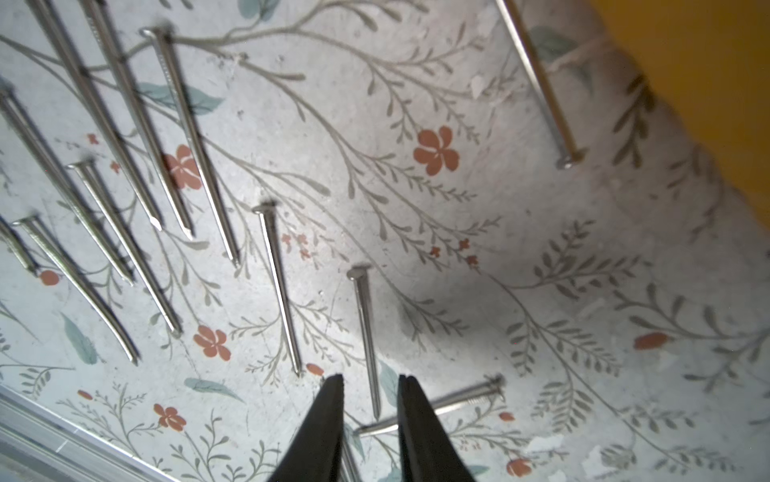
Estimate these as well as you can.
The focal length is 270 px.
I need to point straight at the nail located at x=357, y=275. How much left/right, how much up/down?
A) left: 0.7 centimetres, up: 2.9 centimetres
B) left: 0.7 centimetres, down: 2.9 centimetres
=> A
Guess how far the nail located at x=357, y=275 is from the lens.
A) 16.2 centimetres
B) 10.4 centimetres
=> B
